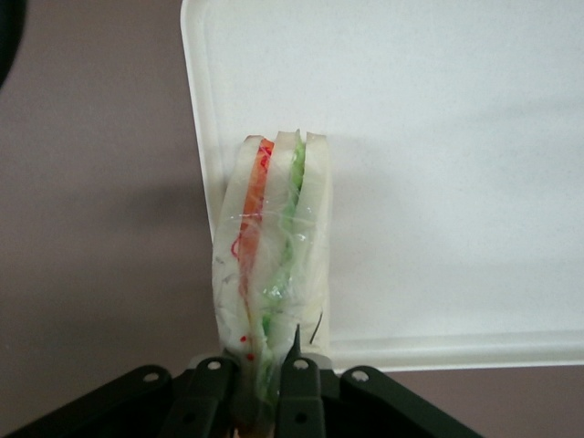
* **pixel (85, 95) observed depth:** 234 mm
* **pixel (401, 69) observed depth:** 213 mm
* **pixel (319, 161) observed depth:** 173 mm
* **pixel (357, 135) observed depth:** 224 mm
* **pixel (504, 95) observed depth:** 213 mm
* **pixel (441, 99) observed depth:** 216 mm
